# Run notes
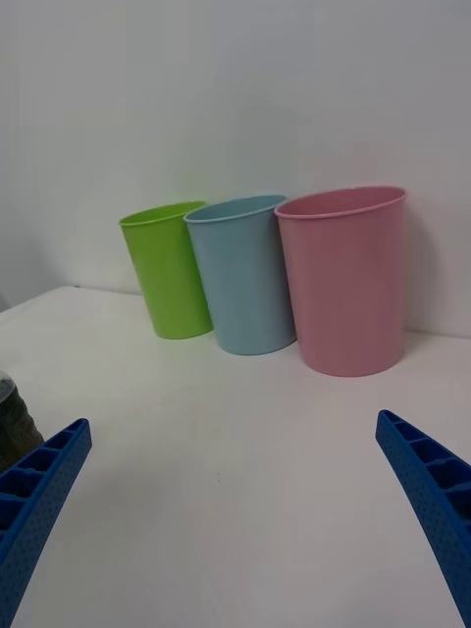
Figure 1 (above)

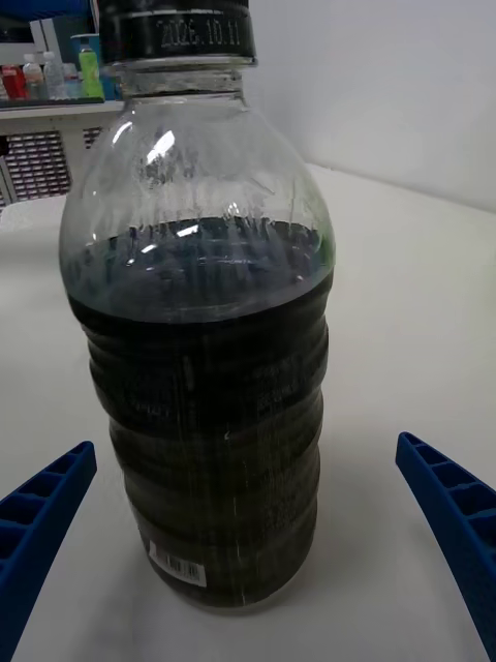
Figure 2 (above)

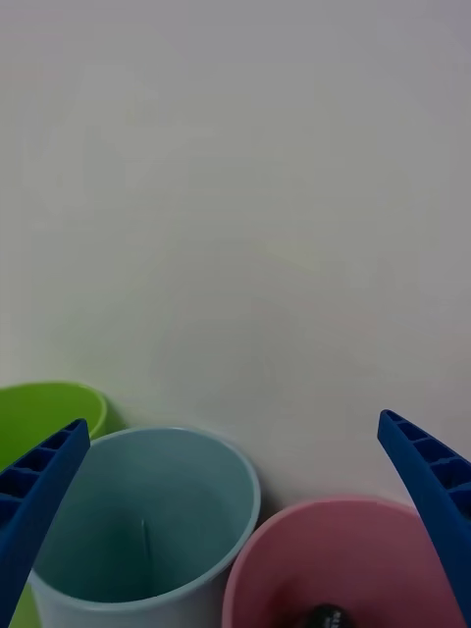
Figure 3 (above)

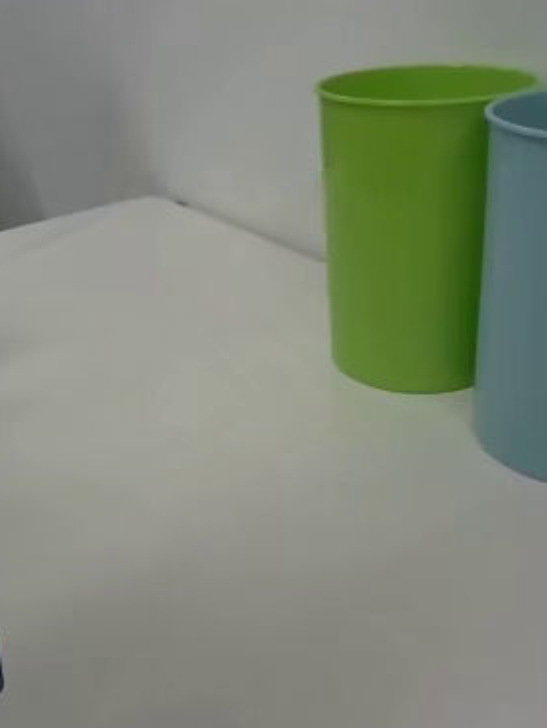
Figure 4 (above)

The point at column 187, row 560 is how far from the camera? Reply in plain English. Seen from the camera, the point at column 187, row 560 lies at a depth of 45.4 cm.
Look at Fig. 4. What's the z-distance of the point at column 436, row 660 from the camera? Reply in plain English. From the lens, the point at column 436, row 660 is about 37.5 cm away.
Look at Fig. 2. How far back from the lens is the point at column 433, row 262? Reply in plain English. As far as I can tell, the point at column 433, row 262 is 39.0 cm from the camera.
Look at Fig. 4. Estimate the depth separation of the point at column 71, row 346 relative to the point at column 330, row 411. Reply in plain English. From the viewpoint, the point at column 71, row 346 is farther than the point at column 330, row 411 by approximately 12.8 cm.
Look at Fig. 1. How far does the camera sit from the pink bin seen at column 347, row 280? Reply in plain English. From where the picture was taken, the pink bin seen at column 347, row 280 is about 45.3 cm away.
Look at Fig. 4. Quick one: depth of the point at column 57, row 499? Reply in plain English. Along the camera's viewing axis, the point at column 57, row 499 is 51.4 cm out.
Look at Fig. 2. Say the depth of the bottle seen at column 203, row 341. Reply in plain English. The bottle seen at column 203, row 341 is at a depth of 8.2 cm.
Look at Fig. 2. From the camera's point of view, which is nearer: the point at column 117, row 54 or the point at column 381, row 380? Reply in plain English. The nearer to the camera, of the point at column 117, row 54 and the point at column 381, row 380, is the point at column 117, row 54.
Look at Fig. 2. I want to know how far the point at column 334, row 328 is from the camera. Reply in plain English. The point at column 334, row 328 appears at a camera distance of 29.8 cm.
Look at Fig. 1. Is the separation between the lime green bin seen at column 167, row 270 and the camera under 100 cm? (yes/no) yes
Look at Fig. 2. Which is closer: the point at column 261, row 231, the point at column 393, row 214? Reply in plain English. Of the point at column 261, row 231 and the point at column 393, row 214, the lower depth value goes to the point at column 261, row 231.
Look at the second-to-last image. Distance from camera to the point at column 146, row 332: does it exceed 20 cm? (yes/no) yes
